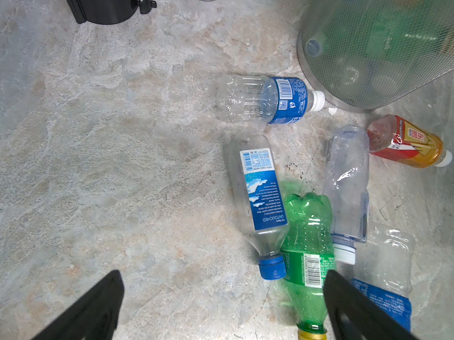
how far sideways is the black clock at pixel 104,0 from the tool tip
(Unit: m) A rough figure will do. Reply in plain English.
The side-to-side move that centers the gripper on the black clock at pixel 104,0 is 0.16 metres left.

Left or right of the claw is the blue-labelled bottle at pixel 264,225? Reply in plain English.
From the hand's current position, the blue-labelled bottle at pixel 264,225 is to the right.

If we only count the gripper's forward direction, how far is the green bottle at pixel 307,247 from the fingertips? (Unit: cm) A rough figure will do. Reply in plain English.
Measured along the approach axis, the fingertips are short of the green bottle at pixel 307,247 by 11 centimetres.

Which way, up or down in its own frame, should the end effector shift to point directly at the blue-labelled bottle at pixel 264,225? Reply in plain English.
For pointing at the blue-labelled bottle at pixel 264,225, the required vertical shift in the gripper frame is down.

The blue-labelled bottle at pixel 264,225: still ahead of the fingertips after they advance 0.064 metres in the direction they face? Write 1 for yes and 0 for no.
1

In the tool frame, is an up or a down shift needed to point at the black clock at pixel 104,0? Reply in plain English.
To aim directly at the black clock at pixel 104,0, the end effector must shift, in its own frame, up.

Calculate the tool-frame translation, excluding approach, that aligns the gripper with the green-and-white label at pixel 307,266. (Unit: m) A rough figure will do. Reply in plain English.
To center the green-and-white label at pixel 307,266 on the tool axis, the gripper moves 0.10 metres right and 0.12 metres down.

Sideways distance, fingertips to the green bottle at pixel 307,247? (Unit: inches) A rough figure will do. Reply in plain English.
The lateral shift required before the jaws line up with the green bottle at pixel 307,247 is 4 inches right.

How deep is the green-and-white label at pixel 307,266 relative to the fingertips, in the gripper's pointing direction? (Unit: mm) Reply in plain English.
The along-axis distance from the fingertips to the green-and-white label at pixel 307,266 works out to 96 millimetres.

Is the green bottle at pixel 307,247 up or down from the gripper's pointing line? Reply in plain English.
To aim directly at the green bottle at pixel 307,247, the end effector must shift, in its own frame, down.

